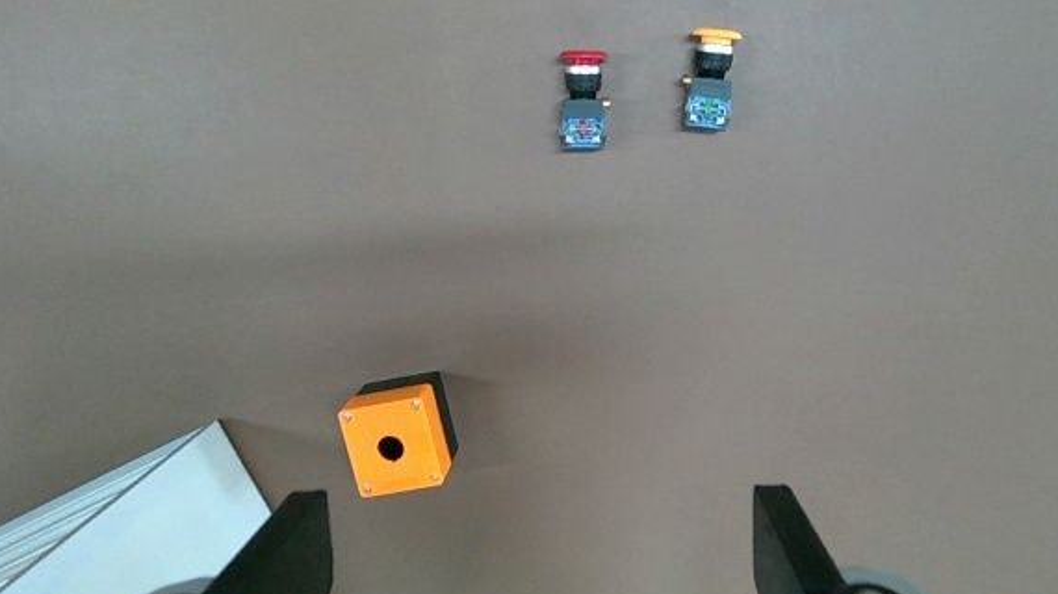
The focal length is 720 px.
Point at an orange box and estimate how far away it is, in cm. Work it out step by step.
Location: (396, 426)
Opposite edges: (348, 448), (451, 423)
Size in pixels = sqrt((451 - 348)**2 + (448 - 423)**2) = 106 px
Real size ~ 8.5 cm
Depth = focal length * real size / size in pixels = 720 * 8.5 / 106 = 57.7 cm
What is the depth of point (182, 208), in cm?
62.0
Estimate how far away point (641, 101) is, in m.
0.591
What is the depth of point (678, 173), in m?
0.600
